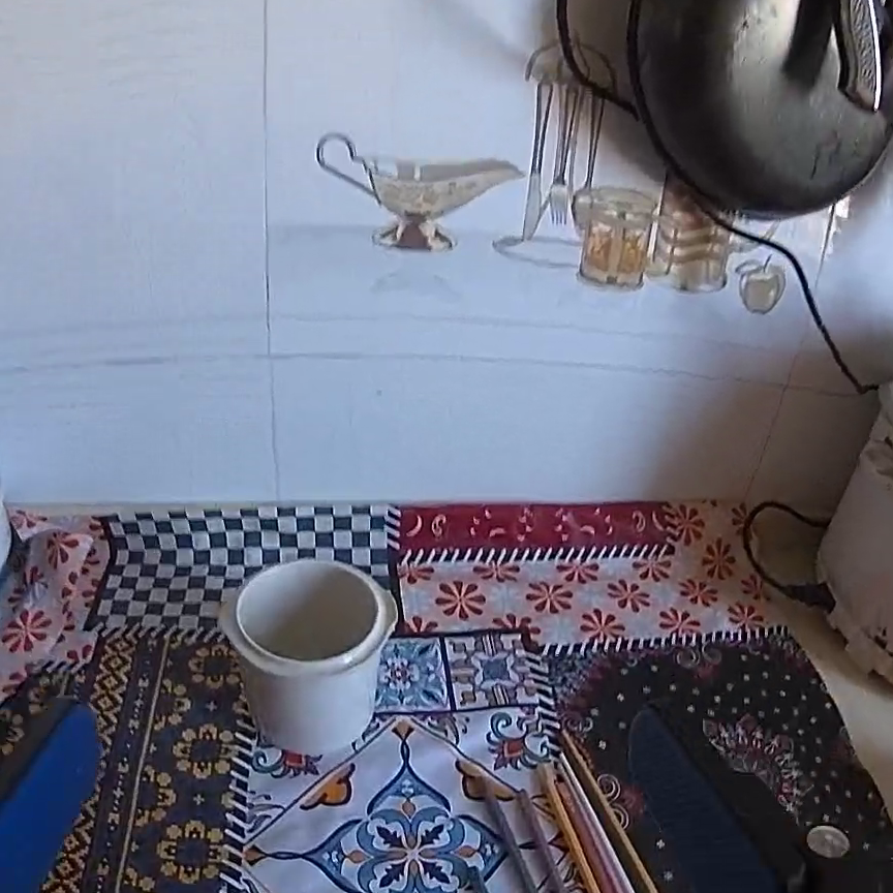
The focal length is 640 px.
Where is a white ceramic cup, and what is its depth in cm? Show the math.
Position in the image: (307, 625)
Edges: (274, 744), (323, 560)
Size in pixels = sqrt((323 - 274)^2 + (744 - 560)^2) = 190 px
Physical size ≈ 11.8 cm
Depth = focal length * physical size / size in pixels = 640 * 11.8 / 190 = 39.7 cm
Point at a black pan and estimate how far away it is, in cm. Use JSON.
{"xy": [732, 42], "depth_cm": 24.1}
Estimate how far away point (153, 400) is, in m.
0.458
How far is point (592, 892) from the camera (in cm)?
30.1
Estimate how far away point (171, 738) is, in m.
0.384
